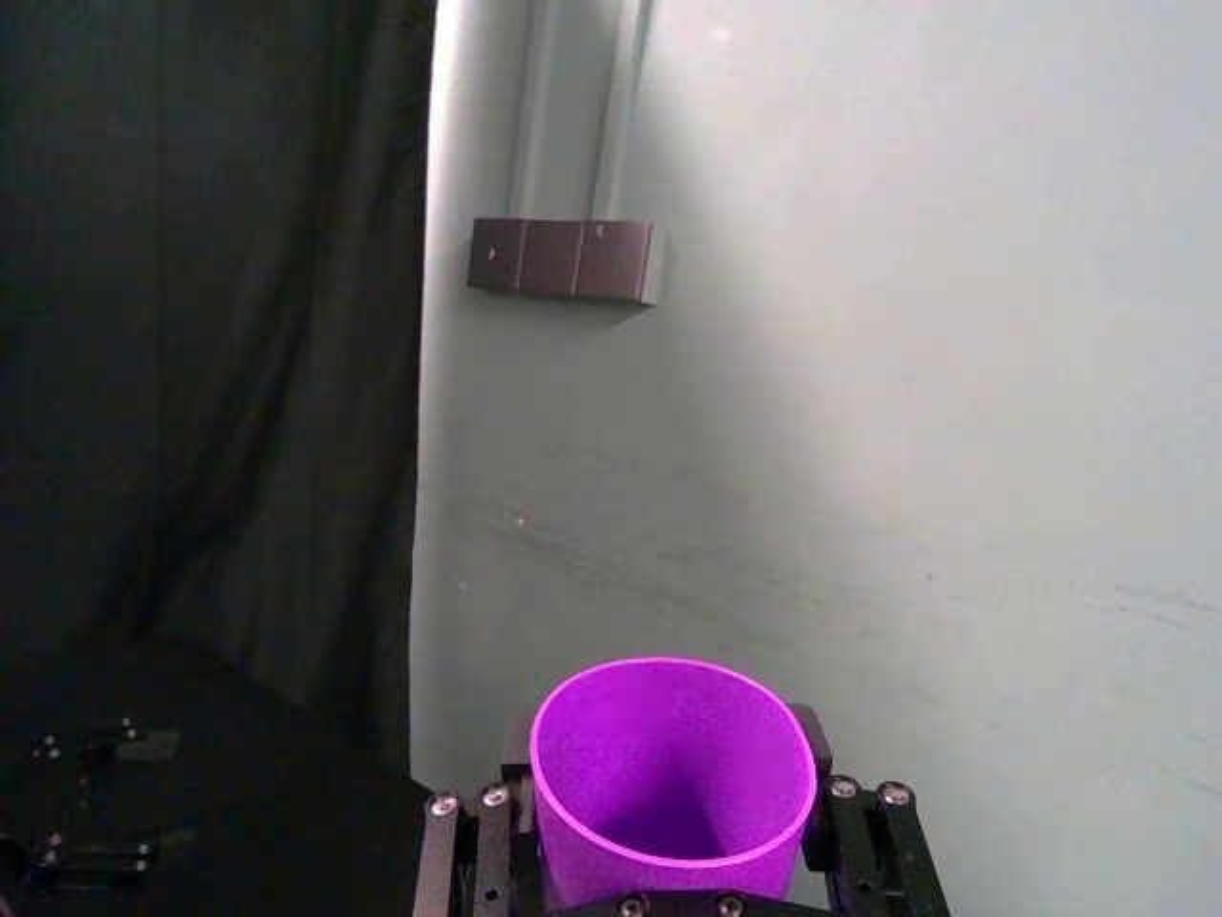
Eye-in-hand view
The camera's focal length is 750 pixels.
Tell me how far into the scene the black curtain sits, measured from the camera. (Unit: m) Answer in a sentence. The camera is 0.824 m from the black curtain.
